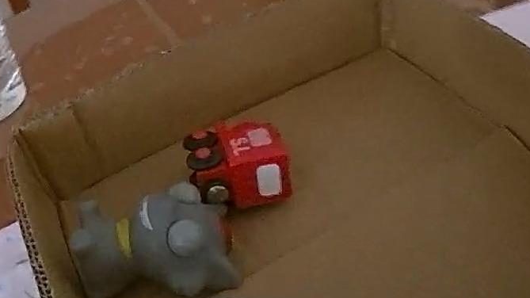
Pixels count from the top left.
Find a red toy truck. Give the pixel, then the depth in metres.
(245,169), 0.286 m
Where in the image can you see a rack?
This image doesn't seem to have a rack in it.
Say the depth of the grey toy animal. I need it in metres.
Depth: 0.250 m.
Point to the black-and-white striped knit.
I don't see the black-and-white striped knit anywhere in the frame.
